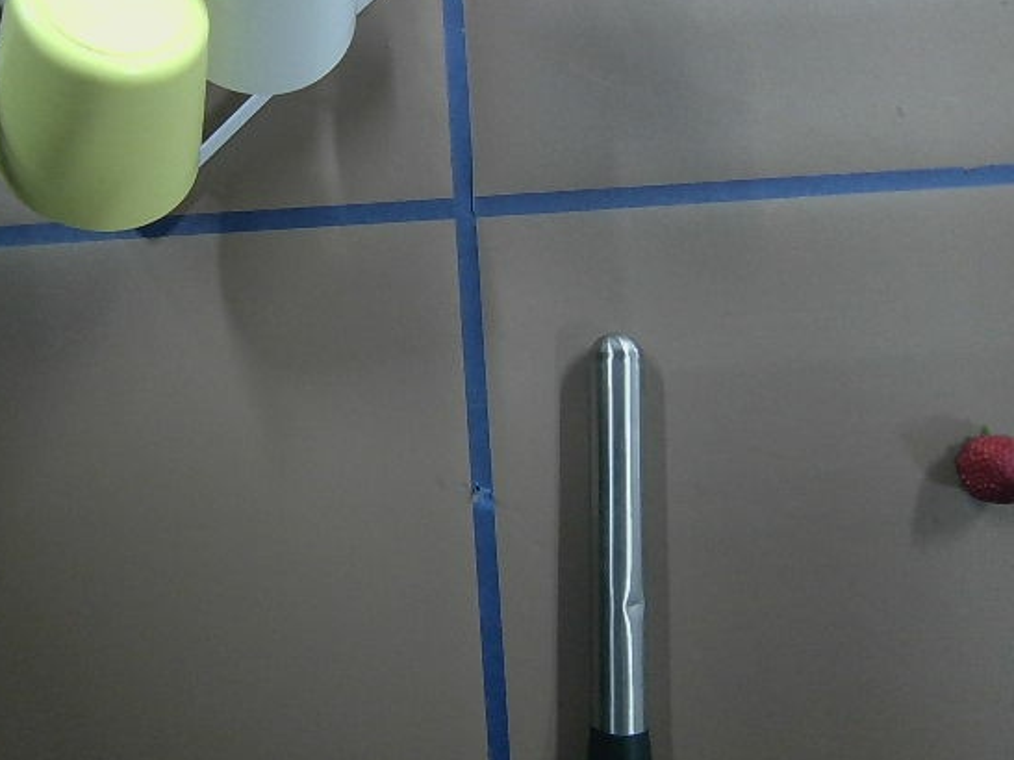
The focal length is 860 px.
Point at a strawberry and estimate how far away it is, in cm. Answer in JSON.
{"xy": [987, 455], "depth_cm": 37.0}
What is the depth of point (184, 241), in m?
0.403
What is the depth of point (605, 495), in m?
0.380
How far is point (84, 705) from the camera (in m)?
0.396
